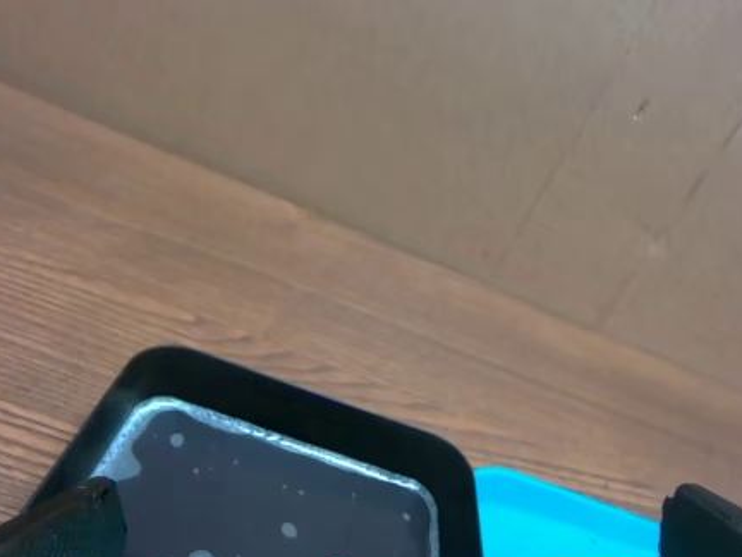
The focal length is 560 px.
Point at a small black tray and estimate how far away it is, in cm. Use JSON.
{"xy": [234, 437], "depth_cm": 30.0}
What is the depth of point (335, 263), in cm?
52.8
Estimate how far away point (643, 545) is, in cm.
36.9
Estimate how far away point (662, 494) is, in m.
0.439
